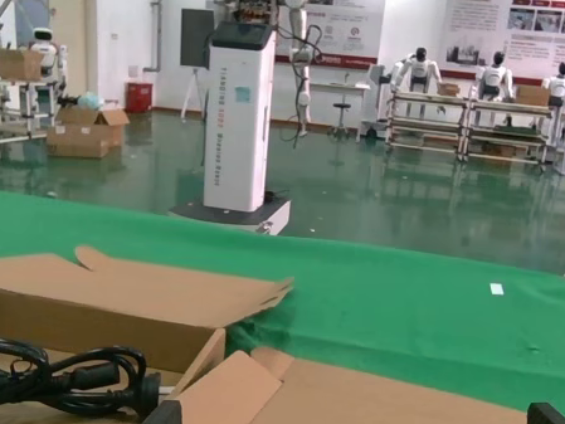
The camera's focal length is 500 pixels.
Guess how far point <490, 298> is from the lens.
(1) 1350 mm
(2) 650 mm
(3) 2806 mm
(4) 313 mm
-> 2
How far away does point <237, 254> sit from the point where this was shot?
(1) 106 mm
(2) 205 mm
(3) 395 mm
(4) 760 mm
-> 4
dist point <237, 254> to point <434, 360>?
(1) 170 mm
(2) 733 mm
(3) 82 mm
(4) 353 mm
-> 4
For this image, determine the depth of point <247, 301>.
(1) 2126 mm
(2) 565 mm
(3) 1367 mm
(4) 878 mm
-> 2
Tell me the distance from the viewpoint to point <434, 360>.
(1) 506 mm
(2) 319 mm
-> 1
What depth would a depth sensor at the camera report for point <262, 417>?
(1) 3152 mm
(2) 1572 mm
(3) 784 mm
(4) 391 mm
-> 4
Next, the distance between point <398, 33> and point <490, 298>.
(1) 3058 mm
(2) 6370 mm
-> 2
